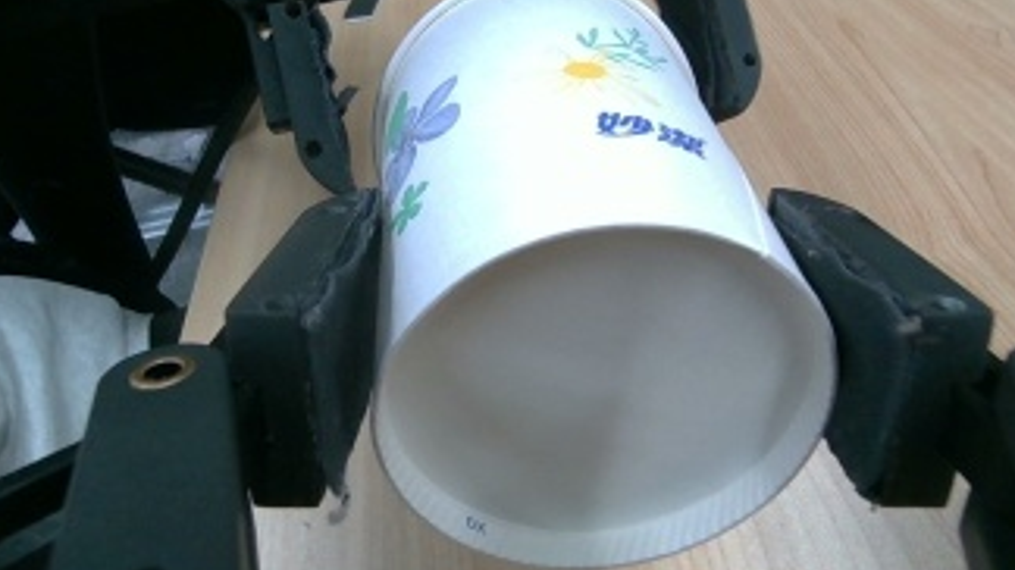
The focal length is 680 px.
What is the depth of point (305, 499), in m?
0.071
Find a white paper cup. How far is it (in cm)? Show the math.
Position in the image: (606, 383)
Edges: (386, 269), (794, 269)
Span in the image = 794 - 386 = 408 px
Real span ≈ 4.5 cm
Depth = focal length · real span / span in the image = 680 · 4.5 / 408 = 7.5 cm
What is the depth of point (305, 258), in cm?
7.7
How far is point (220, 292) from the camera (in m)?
0.307
